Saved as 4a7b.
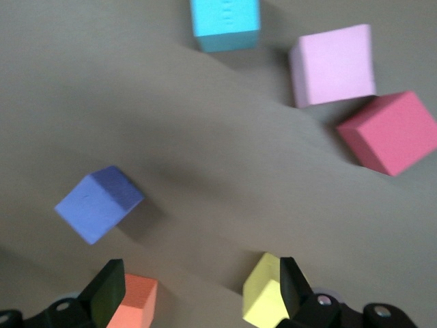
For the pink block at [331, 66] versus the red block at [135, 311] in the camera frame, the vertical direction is up.
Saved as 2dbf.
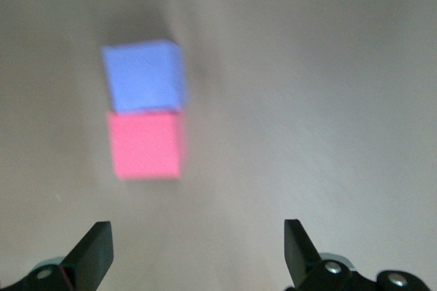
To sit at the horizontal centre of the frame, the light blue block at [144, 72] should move right.
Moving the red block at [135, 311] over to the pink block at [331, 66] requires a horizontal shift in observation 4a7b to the right.
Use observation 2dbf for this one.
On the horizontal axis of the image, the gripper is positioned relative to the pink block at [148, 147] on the right.
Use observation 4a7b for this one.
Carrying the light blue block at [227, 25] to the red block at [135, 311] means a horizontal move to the left in the frame.
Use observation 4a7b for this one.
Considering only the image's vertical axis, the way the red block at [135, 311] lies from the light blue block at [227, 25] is down.
